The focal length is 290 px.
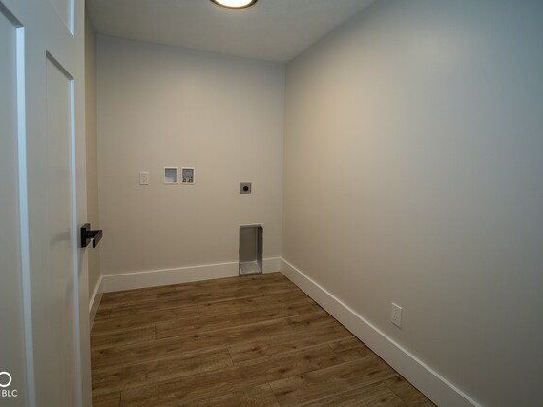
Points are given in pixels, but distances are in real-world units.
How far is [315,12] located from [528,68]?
147 centimetres

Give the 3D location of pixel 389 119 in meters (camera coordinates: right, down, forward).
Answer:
(0.76, -0.54, 1.86)

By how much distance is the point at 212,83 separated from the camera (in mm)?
2937

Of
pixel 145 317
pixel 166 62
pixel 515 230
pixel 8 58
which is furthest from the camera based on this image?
pixel 166 62

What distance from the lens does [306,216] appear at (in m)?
2.89

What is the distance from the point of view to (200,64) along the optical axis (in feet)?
9.44

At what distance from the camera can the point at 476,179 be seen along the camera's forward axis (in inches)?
54.3

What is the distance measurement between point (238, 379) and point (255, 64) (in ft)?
9.52

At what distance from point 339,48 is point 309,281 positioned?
209 cm

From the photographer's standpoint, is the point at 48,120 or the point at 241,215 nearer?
the point at 48,120

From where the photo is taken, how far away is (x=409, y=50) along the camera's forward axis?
1708mm

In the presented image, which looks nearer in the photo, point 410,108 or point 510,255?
point 510,255

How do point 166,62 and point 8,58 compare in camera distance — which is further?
point 166,62

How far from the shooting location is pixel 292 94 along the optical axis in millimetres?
3093

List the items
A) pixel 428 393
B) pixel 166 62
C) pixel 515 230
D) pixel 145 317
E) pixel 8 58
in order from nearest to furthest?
1. pixel 8 58
2. pixel 515 230
3. pixel 428 393
4. pixel 145 317
5. pixel 166 62

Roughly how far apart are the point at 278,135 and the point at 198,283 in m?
1.85

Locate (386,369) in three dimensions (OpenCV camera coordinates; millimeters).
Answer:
(721, 1049, 1835)

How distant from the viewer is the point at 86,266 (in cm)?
108

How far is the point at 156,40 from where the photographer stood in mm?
2641

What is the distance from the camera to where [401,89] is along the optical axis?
69.7 inches

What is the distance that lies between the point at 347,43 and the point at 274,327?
89.7 inches

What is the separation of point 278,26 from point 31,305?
2.48m

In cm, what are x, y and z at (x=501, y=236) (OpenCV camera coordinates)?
(101, 15, 129)
